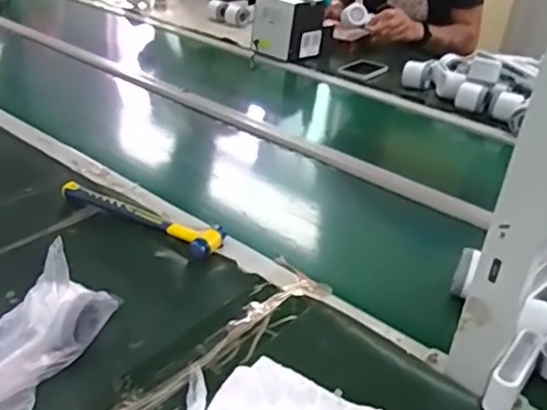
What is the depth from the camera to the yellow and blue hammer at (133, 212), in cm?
81.1
